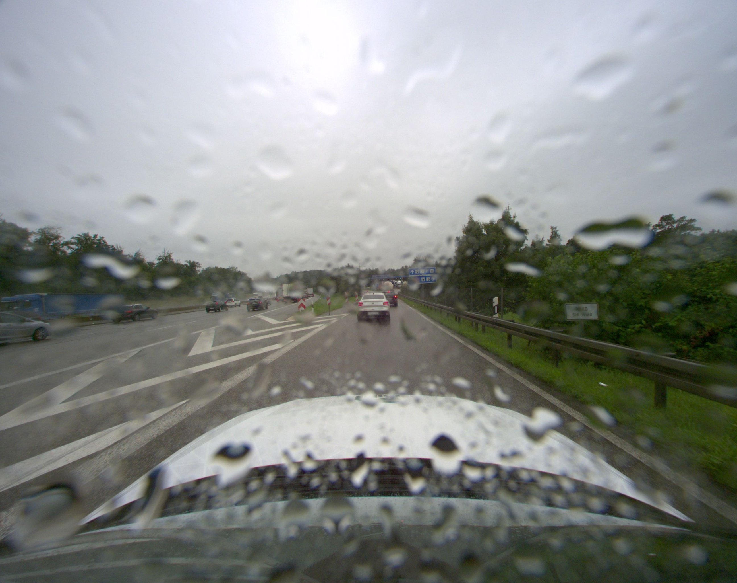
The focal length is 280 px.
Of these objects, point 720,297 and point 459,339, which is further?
point 459,339

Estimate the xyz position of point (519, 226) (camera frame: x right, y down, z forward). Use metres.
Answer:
(10.34, -4.42, 19.49)

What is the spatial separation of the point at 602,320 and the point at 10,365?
14.7 metres

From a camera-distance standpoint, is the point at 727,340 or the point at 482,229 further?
the point at 482,229

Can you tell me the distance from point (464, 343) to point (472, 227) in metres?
13.1

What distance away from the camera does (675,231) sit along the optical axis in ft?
219

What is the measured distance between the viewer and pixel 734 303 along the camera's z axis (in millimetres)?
4543

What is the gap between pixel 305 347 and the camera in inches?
301

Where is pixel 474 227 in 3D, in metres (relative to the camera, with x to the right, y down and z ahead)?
(6.92, -4.22, 18.94)

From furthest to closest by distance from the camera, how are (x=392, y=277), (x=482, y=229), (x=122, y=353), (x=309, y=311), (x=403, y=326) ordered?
(x=392, y=277), (x=309, y=311), (x=482, y=229), (x=403, y=326), (x=122, y=353)

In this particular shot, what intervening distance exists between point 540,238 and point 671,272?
13.3 m

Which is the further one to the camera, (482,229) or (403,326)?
(482,229)

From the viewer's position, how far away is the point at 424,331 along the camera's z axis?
10419 mm

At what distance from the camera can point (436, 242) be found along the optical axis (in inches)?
1765

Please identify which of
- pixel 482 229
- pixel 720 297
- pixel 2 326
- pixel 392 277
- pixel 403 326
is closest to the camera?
pixel 720 297

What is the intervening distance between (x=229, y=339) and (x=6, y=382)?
4784 millimetres

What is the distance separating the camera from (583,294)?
6731 mm

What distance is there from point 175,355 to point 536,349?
360 inches

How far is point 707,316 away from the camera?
15.7 feet

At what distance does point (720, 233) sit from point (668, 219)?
9323 mm

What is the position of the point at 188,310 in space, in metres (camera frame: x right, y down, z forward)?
(-28.30, 3.08, 42.16)

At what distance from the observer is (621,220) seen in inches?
204

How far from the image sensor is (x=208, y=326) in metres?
14.9
